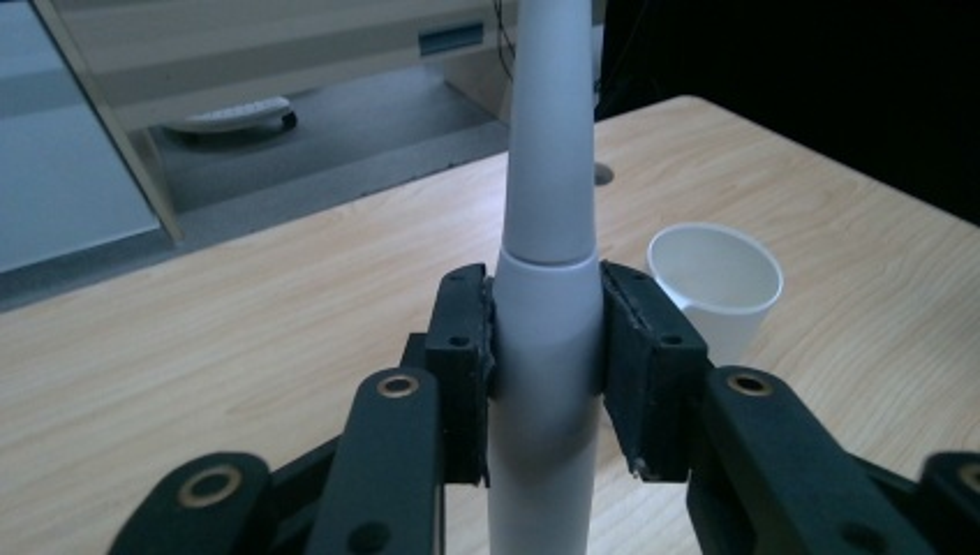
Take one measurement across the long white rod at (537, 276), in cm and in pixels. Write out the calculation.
Physical size ≈ 1.8 cm
Opposite edges: (496, 276), (597, 278)
Size in pixels = √((597 - 496)² + (278 - 276)²) = 101 px
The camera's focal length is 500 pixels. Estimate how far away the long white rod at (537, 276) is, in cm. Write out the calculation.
Depth = focal length · physical size / size in pixels = 500 · 1.8 / 101 = 8.9 cm
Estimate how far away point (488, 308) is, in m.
0.093
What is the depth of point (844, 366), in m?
0.353
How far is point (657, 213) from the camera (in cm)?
48.2
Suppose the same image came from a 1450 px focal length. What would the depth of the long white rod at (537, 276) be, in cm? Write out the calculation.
Depth = focal length · physical size / size in pixels = 1450 · 1.8 / 101 = 25.8 cm
